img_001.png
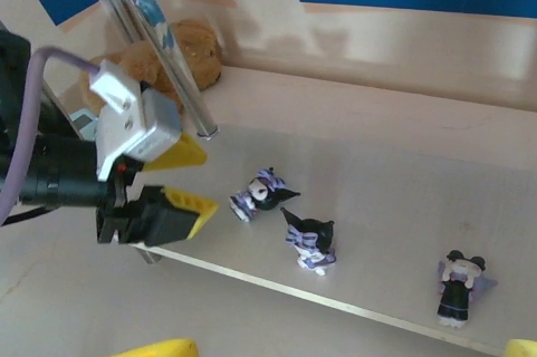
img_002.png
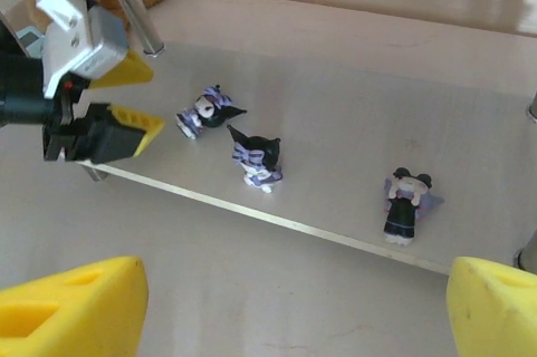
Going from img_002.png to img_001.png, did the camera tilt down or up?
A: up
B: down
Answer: A
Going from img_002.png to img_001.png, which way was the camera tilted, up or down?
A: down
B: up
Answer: B
